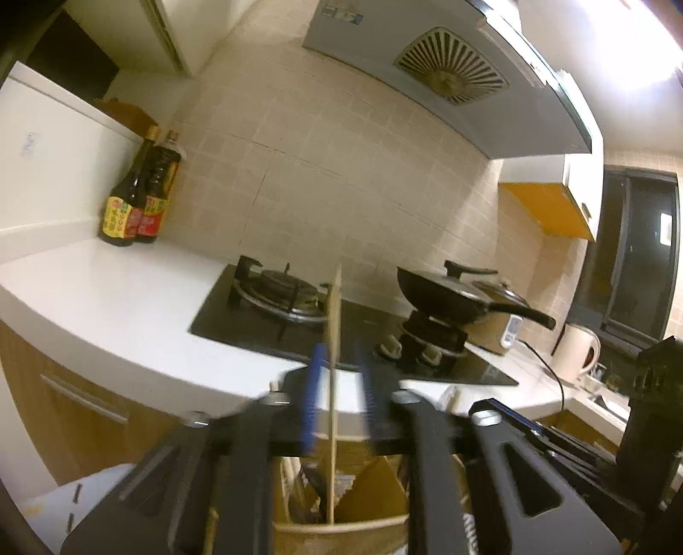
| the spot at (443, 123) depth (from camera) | 32in |
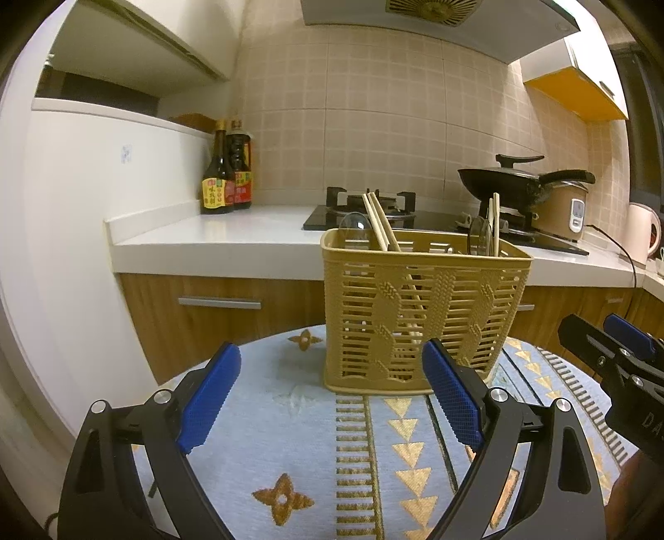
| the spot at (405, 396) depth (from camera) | 9in |
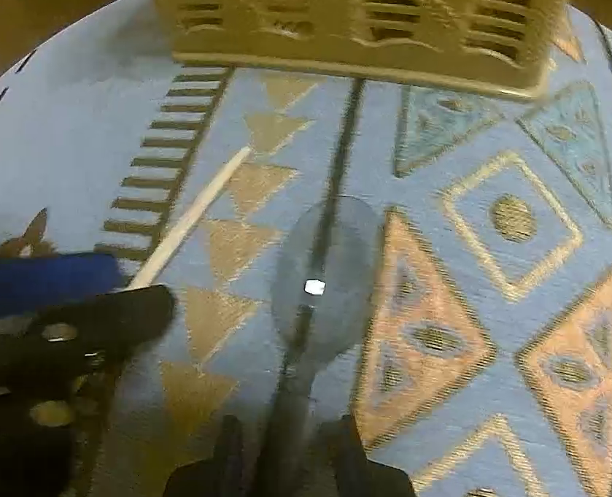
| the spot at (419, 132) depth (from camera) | 7in |
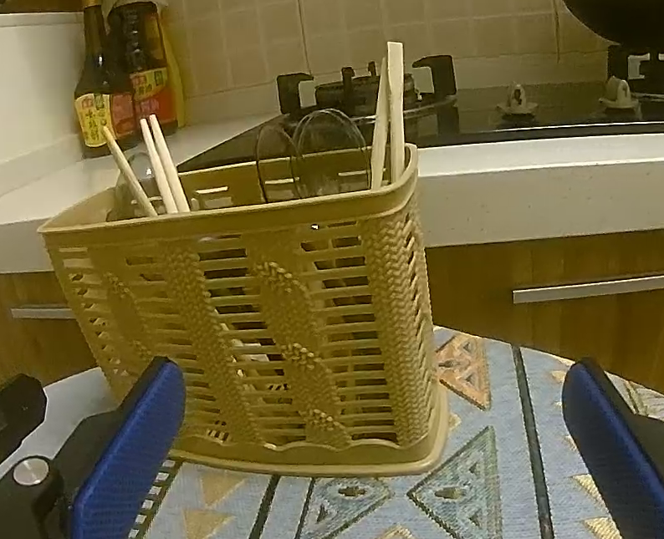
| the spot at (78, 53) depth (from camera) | 30in |
